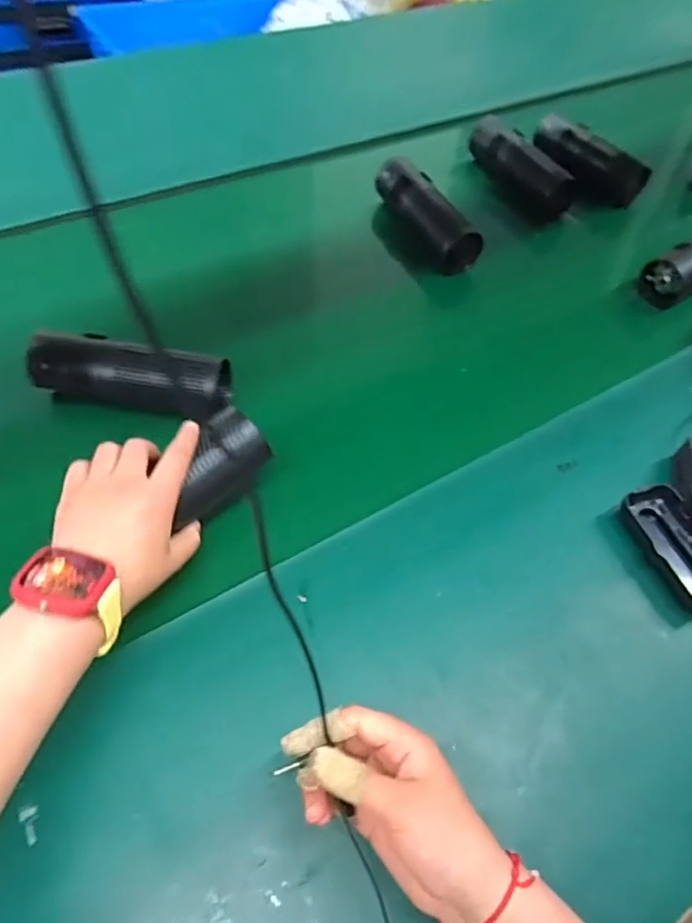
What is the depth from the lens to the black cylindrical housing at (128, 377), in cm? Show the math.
Opposite edges: (25, 361), (231, 391)
True span across the line of sight ≈ 18.5 cm
Span in the image = √((231 - 25)² + (391 - 361)²) = 208 px
Focal length ≈ 600 px
Distance from the camera = focal length · true span / span in the image = 600 · 18.5 / 208 = 53.4 cm
